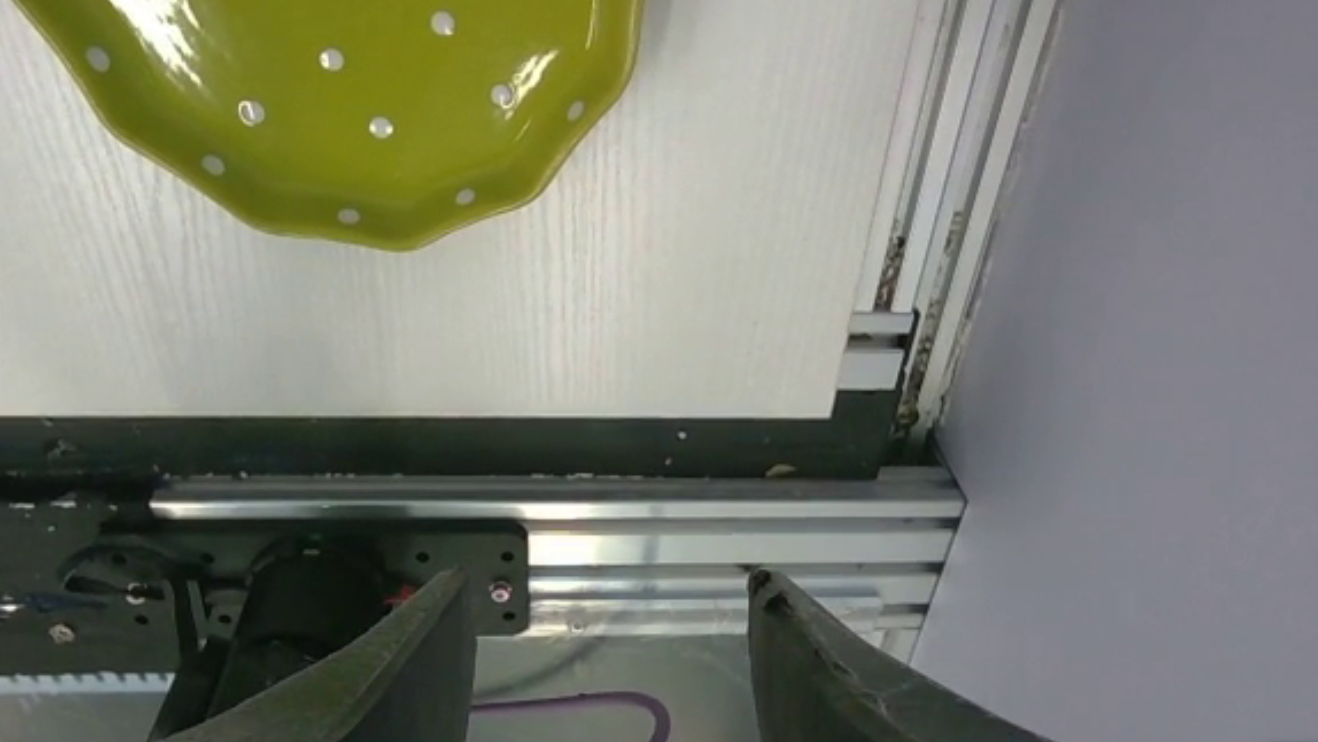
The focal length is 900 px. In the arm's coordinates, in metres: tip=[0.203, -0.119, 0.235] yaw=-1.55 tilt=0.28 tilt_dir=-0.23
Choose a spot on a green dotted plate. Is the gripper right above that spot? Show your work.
Green dotted plate: at (370, 86)
Where the gripper would land: (571, 171)
Gap right in the image: about -0.067 m
Gap up in the image: about 0.032 m
Image right, in the arm's axes = (cos(yaw), sin(yaw)) = (cos(-1.55), sin(-1.55)) = (0.021, -1.000)
Image up, in the arm's axes = (-sin(yaw), cos(yaw)) = (1.000, 0.021)
Move = gap right * image right + gap up * image up = -0.067 * (0.021, -1.000) + 0.032 * (1.000, 0.021) = (0.031, 0.068) m
Target = tip + move = (0.203, -0.119) + (0.031, 0.068) = (0.234, -0.051) m
Distance to move = sqrt(0.031^2 + 0.068^2) = 0.075 m
Lined up (within 0.02 m)? 0.075 >= 0.02, so no
